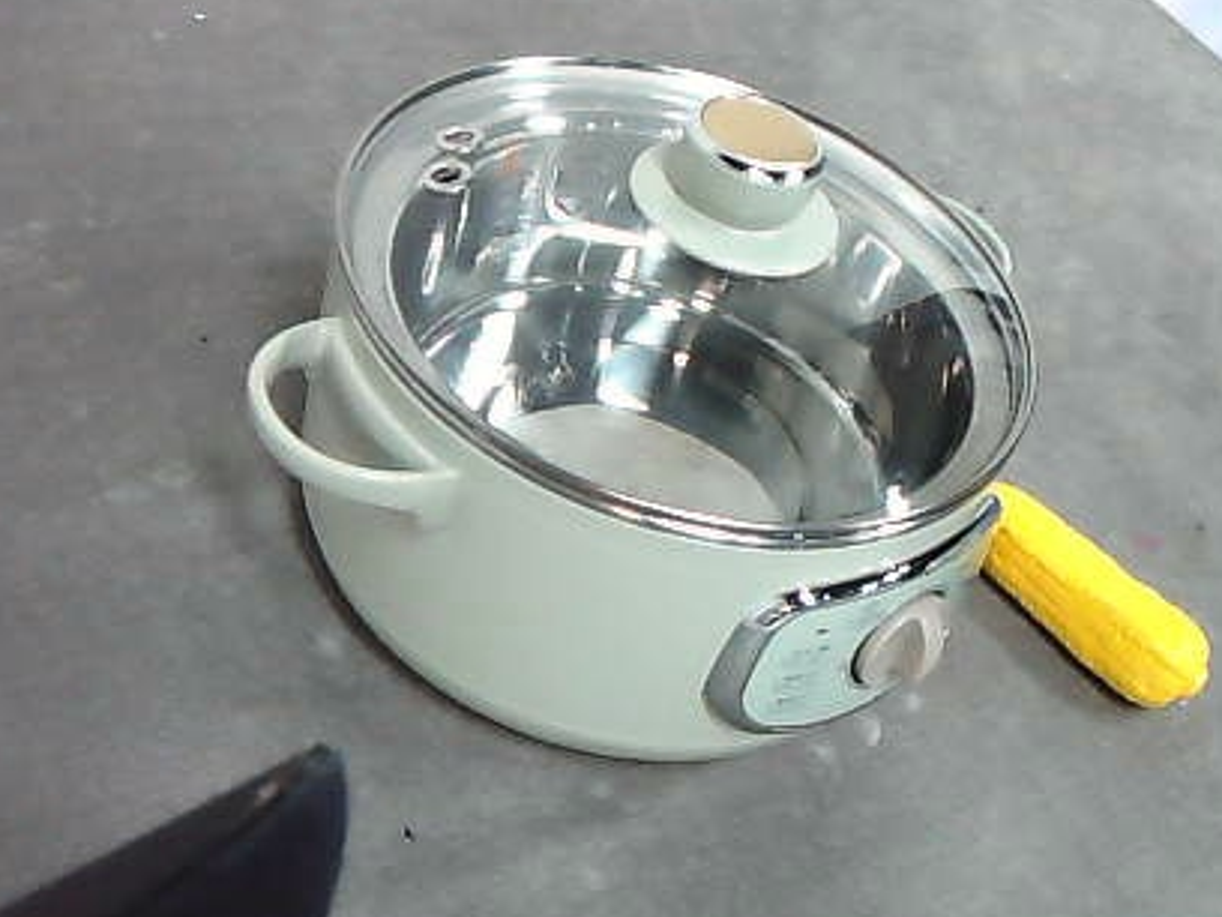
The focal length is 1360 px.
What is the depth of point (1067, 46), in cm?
100.2
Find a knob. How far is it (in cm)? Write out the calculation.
Location: (897, 654)
Edge pixels: (856, 679), (948, 618)
Size in the image = sqrt((948 - 856)^2 + (679 - 618)^2) = 110 px
Physical size ≈ 3.6 cm
Depth = focal length * physical size / size in the image = 1360 * 3.6 / 110 = 44.5 cm
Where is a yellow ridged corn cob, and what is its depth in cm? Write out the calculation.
Location: (1112, 618)
Edge pixels: (1058, 639), (1115, 565)
Size in the image = sqrt((1115 - 1058)^2 + (639 - 565)^2) = 93 px
Physical size ≈ 3.9 cm
Depth = focal length * physical size / size in the image = 1360 * 3.9 / 93 = 57.0 cm
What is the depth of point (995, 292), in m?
0.513
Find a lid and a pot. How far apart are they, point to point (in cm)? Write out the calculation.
Lid: at (645, 280), depth ≈ 53.7 cm
Pot: at (672, 385), depth ≈ 57.4 cm
Difference across the image ≈ 3.9 cm
Depth difference = 57.4 - 53.7 = 3.7 cm
Distance = sqrt(difference across the image^2 + depth difference^2) = sqrt(3.9^2 + 3.7^2) = 5.4 cm
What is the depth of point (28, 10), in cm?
66.0
